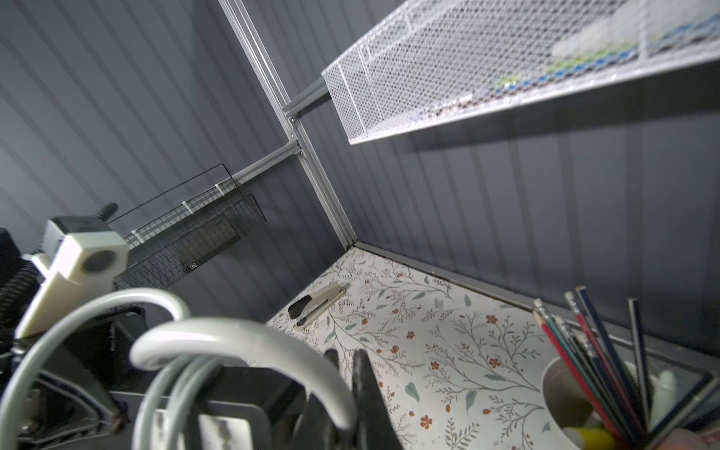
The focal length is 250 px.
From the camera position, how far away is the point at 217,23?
678 millimetres

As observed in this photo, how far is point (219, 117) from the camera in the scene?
0.697m

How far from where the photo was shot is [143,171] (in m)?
0.620

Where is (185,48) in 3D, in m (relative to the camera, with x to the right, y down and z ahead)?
(-0.420, -0.413, 0.646)

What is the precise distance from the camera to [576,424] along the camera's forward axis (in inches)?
9.93

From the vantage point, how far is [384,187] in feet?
2.062

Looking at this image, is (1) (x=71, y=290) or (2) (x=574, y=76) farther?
(1) (x=71, y=290)

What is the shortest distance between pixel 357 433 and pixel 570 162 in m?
0.373

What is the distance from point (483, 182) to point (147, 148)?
0.753m

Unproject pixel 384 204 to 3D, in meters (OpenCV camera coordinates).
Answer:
(0.094, -0.040, 0.675)

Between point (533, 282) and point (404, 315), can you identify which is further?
point (404, 315)

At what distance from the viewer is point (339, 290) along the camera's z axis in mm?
688

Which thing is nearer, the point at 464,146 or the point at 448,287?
the point at 464,146

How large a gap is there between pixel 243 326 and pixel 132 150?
29.81 inches

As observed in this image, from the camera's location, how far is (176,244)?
66.2 centimetres

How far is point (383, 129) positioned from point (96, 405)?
1.120 ft

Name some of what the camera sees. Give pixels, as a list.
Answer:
- cord (241,338)

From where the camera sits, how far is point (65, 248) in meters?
0.175
